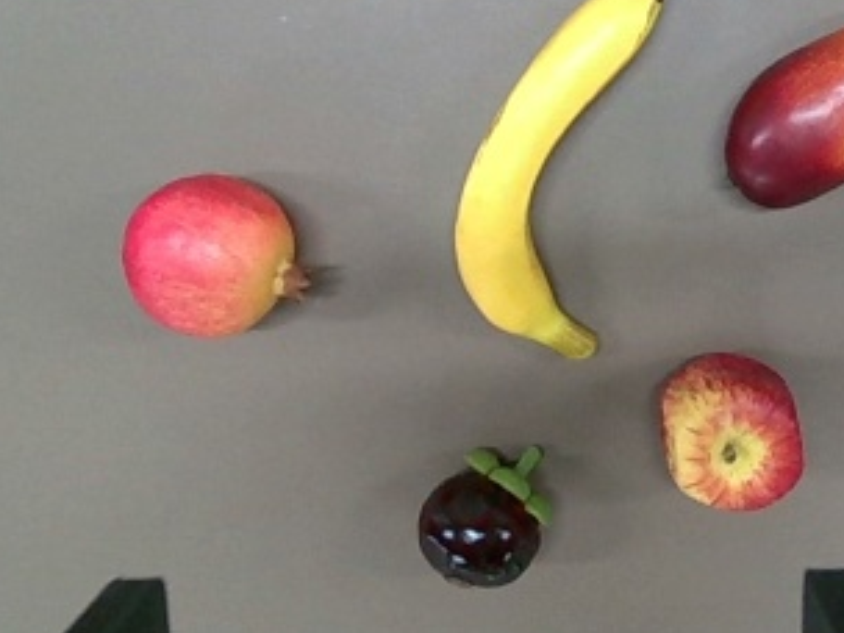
Suppose the image is a map with north at the bottom. Is the long yellow banana north of the apple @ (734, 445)?
Answer: no
Which way would a fan aimed from the apple at the long yellow banana push the air, left or right as seen by the camera?
Answer: left
If you cut the picture in two and binned the half with the apple, which half, left or right, did you bin?
Answer: right
Working right-to-left across the frame, which of the red fruit @ (209, 265) and the long yellow banana gets handled last, the long yellow banana or the red fruit @ (209, 265)?
Answer: the red fruit
